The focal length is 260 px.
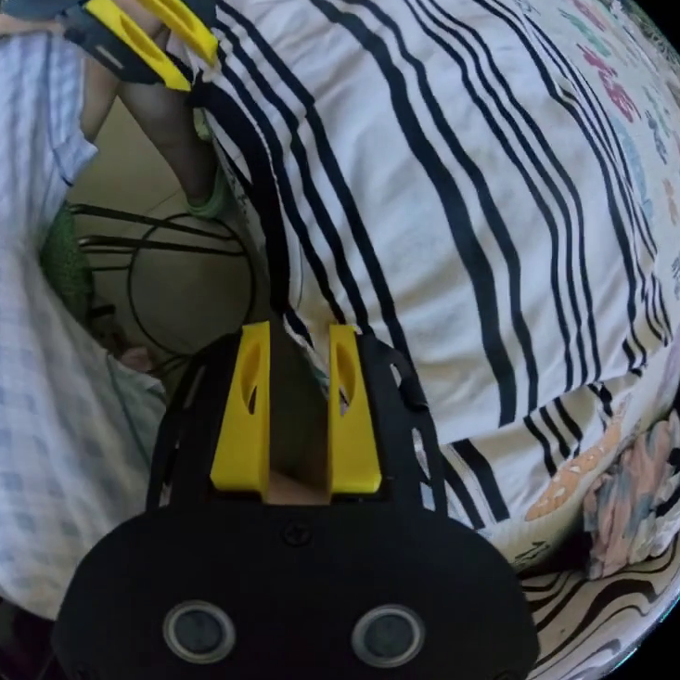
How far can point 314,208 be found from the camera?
0.364 ft

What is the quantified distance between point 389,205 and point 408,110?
5.0cm

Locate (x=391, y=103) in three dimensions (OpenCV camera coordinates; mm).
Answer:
(29, -108, 91)

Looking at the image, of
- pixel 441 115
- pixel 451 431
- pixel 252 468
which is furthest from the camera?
pixel 451 431

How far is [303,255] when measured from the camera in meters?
0.121

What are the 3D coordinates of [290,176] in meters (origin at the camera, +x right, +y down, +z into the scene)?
(-0.021, -0.078, 0.109)

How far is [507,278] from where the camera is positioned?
104 mm

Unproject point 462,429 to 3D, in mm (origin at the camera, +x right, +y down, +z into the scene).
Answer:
(67, 47, 130)

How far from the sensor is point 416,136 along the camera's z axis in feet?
0.310

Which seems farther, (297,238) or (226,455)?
(297,238)

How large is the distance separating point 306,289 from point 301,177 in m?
0.055

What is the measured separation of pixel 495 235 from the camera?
0.100 metres

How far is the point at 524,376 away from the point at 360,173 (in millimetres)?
125

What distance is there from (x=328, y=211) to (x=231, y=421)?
3.76 inches

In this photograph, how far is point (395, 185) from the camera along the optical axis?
3.99 inches

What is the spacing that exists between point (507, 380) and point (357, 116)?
145 millimetres

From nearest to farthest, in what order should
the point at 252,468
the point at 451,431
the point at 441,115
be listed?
the point at 252,468 → the point at 441,115 → the point at 451,431

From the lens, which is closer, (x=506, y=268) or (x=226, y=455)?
(x=226, y=455)

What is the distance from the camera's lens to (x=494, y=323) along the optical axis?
0.364ft

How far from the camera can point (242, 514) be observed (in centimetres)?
4.6

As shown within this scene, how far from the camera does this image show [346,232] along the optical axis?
111 millimetres

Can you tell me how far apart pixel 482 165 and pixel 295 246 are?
0.322 ft

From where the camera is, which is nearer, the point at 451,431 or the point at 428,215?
the point at 428,215
